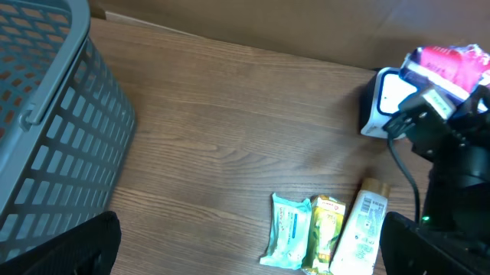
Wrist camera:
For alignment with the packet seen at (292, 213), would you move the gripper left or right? Right
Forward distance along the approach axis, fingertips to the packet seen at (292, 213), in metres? 0.271 m
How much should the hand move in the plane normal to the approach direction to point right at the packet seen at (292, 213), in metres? Right 0.083 m; down 0.245 m
